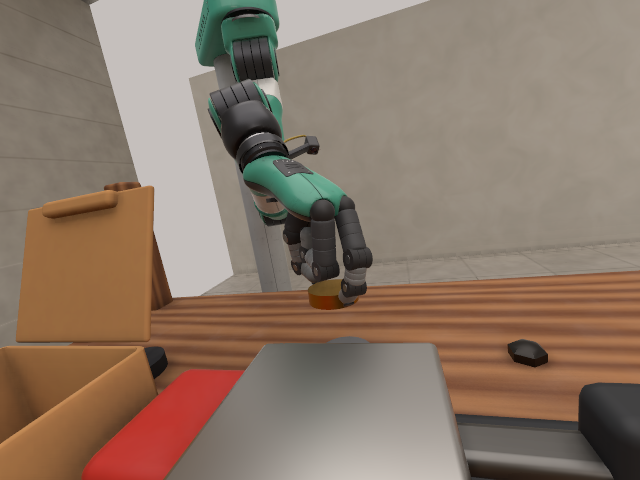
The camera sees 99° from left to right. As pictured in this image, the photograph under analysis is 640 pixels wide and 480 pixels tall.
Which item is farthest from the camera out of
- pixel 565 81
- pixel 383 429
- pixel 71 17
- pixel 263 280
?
pixel 565 81

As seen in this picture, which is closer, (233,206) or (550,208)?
(550,208)

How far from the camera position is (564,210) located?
2.877 m

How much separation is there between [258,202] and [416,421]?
49.9 cm

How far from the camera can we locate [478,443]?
0.122 meters

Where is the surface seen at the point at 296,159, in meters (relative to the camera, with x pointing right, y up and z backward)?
(-0.296, 1.014, -3.461)

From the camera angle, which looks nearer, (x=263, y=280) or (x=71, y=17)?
(x=263, y=280)

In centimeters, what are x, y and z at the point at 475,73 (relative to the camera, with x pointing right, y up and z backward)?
(158.8, 170.1, -280.7)

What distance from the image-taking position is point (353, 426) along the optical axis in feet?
0.430

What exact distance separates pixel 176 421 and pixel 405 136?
3.354 metres

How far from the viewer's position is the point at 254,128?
1.078 ft

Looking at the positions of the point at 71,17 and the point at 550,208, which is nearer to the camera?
the point at 71,17

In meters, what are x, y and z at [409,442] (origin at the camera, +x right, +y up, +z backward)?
(0.039, -0.087, -0.119)

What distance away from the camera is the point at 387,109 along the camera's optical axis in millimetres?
3081

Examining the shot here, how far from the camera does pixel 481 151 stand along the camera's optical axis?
9.663ft

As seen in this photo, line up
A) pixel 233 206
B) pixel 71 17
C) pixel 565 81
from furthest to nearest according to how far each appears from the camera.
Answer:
pixel 233 206 > pixel 565 81 > pixel 71 17

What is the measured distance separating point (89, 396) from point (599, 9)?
4147mm

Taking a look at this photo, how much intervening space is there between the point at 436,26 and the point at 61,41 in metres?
3.215

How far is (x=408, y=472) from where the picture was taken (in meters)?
0.107

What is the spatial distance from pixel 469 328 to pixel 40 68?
2.741 meters

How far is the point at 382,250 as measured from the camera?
135.63 inches

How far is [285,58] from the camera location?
322.9 centimetres

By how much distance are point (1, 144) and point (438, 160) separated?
349.0cm
